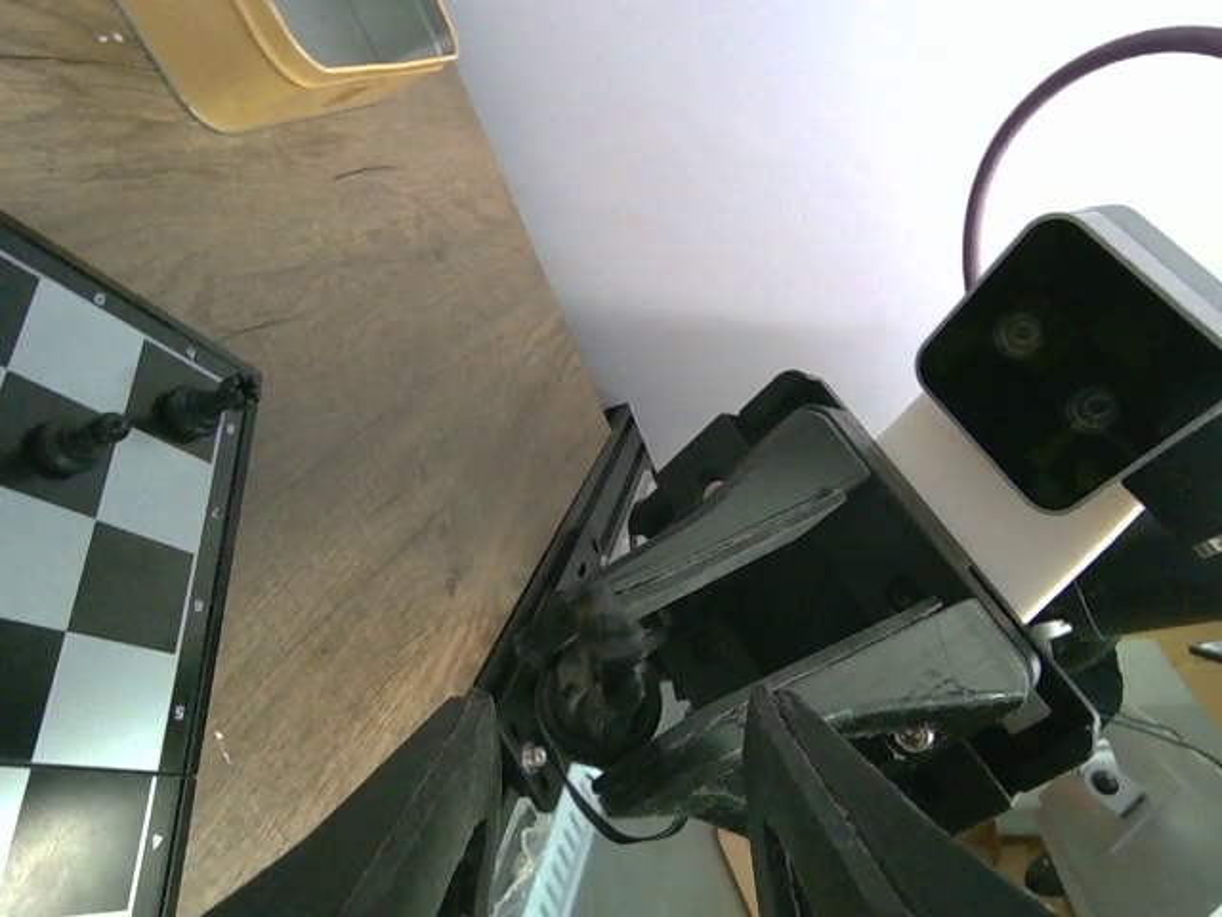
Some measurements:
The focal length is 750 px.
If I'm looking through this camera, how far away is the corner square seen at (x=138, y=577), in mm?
212 mm
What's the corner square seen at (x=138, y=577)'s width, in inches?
1.1 in
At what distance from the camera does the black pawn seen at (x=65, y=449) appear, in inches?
8.0 in
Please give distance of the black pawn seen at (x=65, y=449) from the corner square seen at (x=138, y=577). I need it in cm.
4.0 cm
